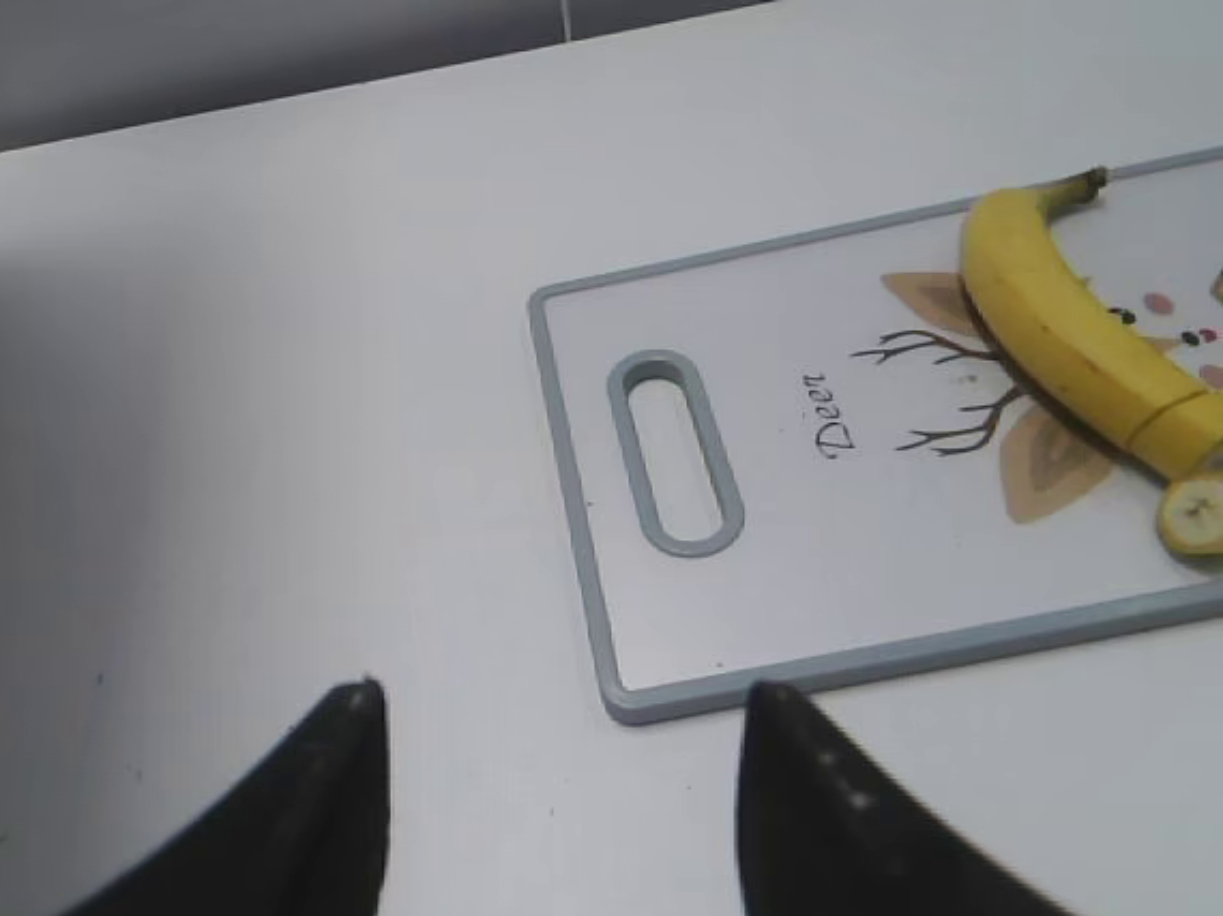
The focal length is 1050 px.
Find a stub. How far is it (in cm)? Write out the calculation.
Position in the image: (1194, 518)
Edges: (1189, 479), (1189, 558)
Apparent size = 558 − 479 = 79 px
Physical size ≈ 2.7 cm
Distance from the camera = focal length × physical size ÷ apparent size = 1050 × 2.7 ÷ 79 = 35.9 cm
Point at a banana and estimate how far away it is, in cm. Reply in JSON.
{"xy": [1071, 322], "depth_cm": 39.1}
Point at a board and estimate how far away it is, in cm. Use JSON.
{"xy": [797, 580], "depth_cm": 37.7}
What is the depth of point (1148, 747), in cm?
33.2
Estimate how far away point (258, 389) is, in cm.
47.2
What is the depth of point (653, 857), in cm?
32.7
